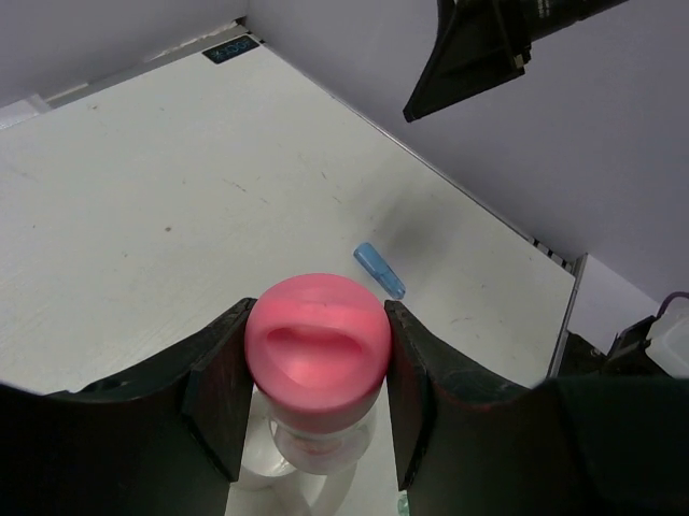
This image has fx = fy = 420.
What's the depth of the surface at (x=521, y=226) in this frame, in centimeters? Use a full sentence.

Relative to the camera, the surface at (x=521, y=226) sits at a depth of 75.5 centimeters.

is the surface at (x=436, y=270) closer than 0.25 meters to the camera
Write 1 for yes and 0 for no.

0

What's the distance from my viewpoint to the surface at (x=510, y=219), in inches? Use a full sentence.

Seen from the camera, the surface at (x=510, y=219) lies at a depth of 29.9 inches.

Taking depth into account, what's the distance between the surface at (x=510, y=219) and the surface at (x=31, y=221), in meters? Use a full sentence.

Measured in 3D, the distance from the surface at (x=510, y=219) to the surface at (x=31, y=221) is 0.710 meters.

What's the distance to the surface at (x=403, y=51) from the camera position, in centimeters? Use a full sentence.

In camera coordinates, the surface at (x=403, y=51) has a depth of 67.6 centimeters.

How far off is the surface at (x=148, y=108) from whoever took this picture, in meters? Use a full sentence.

In this image, the depth of the surface at (x=148, y=108) is roughly 0.569 meters.

